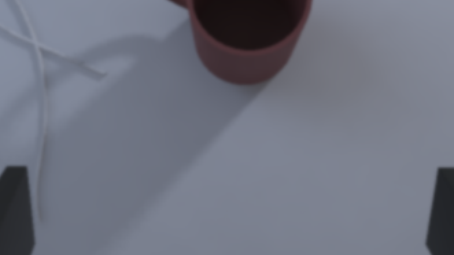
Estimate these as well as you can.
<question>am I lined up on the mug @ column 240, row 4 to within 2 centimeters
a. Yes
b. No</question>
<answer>b. No</answer>
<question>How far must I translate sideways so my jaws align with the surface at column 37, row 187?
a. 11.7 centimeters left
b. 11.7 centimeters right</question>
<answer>a. 11.7 centimeters left</answer>
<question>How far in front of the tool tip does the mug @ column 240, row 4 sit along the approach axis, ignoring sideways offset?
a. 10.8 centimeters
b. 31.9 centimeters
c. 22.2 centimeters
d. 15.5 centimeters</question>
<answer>b. 31.9 centimeters</answer>
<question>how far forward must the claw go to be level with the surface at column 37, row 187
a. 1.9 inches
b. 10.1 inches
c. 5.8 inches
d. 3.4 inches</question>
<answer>b. 10.1 inches</answer>
